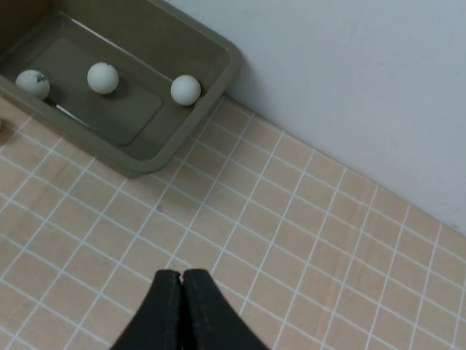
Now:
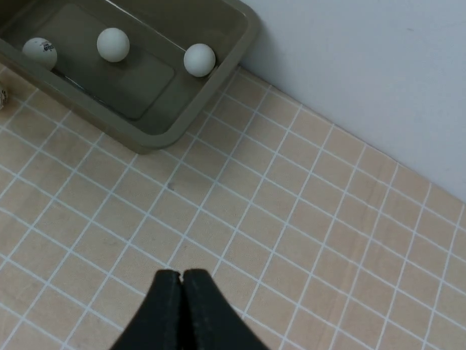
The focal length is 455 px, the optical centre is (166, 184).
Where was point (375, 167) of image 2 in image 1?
[354, 189]
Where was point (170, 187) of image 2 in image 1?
[159, 209]
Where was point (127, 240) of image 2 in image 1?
[117, 260]
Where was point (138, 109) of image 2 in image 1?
[127, 135]
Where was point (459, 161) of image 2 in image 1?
[433, 181]
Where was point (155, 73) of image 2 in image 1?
[143, 101]
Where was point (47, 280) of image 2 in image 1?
[38, 300]
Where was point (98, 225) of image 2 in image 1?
[89, 246]
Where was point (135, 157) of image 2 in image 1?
[125, 181]
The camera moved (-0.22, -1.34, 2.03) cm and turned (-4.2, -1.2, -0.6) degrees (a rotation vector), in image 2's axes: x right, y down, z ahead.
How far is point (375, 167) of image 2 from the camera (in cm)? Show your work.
Match in image 1: (354, 189)
Lens distortion: small
With the camera's turn undone = (354, 189) rotated by (4.2, 1.2, 0.6) degrees = (366, 158)
Shift in x = 366 − 375 = -9 px, too small to triangulate
Depth ≈ 58.5 cm
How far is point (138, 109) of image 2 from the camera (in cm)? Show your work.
Match in image 1: (127, 135)
Lens distortion: small
With the camera's turn undone = (127, 135) rotated by (4.2, 1.2, 0.6) degrees = (137, 101)
Shift in y = 101 − 109 = -8 px, too small to triangulate
Depth ≈ 56.0 cm
